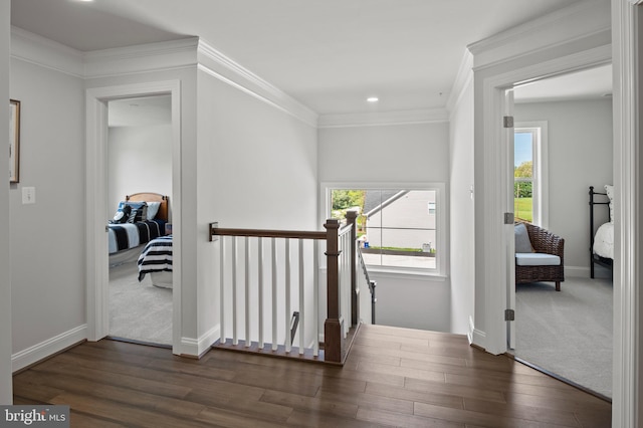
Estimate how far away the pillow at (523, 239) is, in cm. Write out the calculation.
Edges: (523, 223), (525, 253)
Real size: about 39.6 cm
Size in pixels = sqrt((525 - 523)^2 + (253 - 223)^2) = 30 px
Focal length: about 370 px
Depth = focal length * real size / size in pixels = 370 * 39.6 / 30 = 488.4 cm
